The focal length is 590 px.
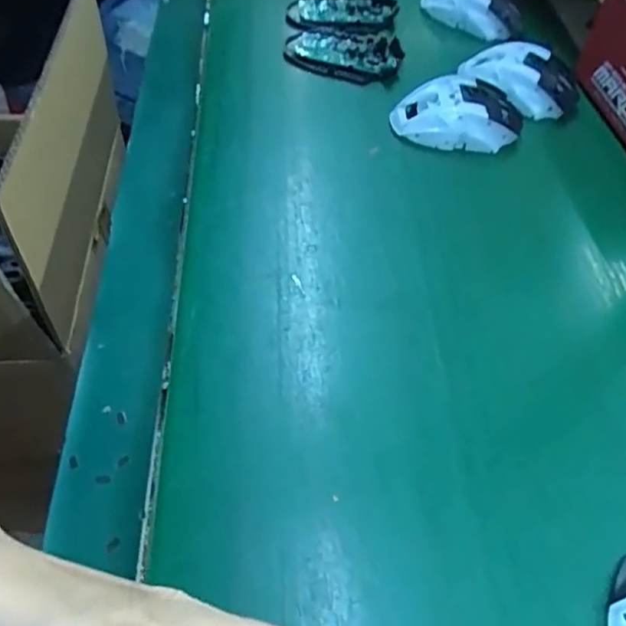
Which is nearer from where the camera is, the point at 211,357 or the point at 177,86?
the point at 211,357

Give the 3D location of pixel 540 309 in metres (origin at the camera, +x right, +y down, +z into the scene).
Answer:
(0.202, -0.003, 0.522)

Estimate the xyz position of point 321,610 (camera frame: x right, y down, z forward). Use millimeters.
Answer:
(4, 148, 292)

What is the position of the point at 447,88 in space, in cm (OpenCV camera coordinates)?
(11.7, -19.5, 51.5)

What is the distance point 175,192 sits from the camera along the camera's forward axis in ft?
1.525

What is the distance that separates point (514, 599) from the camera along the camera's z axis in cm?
30.2

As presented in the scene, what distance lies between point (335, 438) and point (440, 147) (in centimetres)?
28.9

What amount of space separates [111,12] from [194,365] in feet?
2.370

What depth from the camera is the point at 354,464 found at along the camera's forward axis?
1.112 ft

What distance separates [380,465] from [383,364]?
70 millimetres

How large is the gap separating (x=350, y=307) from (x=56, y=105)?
0.285 metres

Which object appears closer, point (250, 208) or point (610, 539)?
point (610, 539)

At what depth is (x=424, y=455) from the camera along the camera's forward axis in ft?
1.117

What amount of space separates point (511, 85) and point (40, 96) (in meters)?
0.406

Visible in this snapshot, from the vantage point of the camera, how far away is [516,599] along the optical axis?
30.2cm

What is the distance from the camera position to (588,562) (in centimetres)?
32.4

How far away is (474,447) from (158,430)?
0.621ft

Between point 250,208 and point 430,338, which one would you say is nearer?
point 430,338

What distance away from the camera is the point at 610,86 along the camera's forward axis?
1.799 feet

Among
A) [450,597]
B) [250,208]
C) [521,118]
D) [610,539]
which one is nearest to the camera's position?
[450,597]

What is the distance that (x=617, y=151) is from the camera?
547mm

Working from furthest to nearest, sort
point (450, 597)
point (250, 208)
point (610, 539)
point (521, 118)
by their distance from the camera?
point (521, 118) → point (250, 208) → point (610, 539) → point (450, 597)

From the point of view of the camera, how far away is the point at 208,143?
0.512 m
